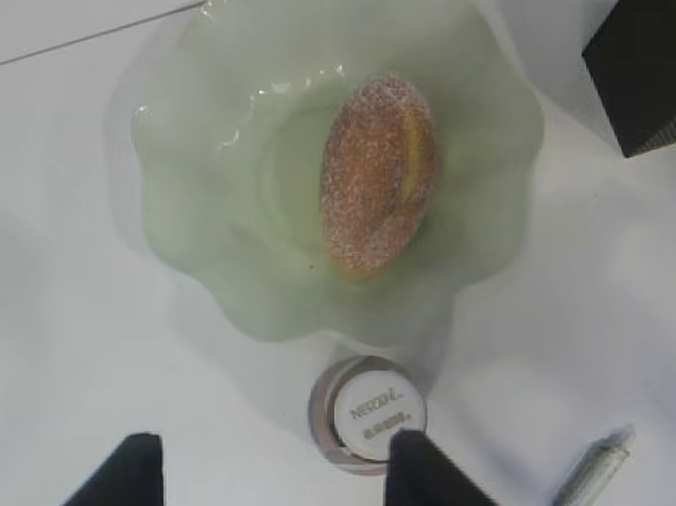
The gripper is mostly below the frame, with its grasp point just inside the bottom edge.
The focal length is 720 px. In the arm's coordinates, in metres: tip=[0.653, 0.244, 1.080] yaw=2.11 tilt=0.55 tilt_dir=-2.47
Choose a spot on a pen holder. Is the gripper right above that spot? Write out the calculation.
Pen holder: pixel (657, 56)
Going straight down, the gripper lands at: (308, 441)
Gap right in the picture ≈ 0.175 m
Gap up in the picture ≈ 0.193 m
Picture right, in the arm's axes = (cos(yaw), sin(yaw)) = (cos(2.11), sin(2.11)) = (-0.513, 0.858)
Picture up, in the arm's axes = (-sin(yaw), cos(yaw)) = (-0.858, -0.513)
Move = gap right × picture right + gap up × picture up = 0.175 × (-0.513, 0.858) + 0.193 × (-0.858, -0.513) = (-0.255, 0.051) m
Goal = tip + move = (0.653, 0.244) + (-0.255, 0.051) = (0.398, 0.295) m
Length of the move = √((-0.255)² + 0.051²) = 0.260 m
Lined up (within 0.02 m)? 0.260 ≥ 0.02, so no
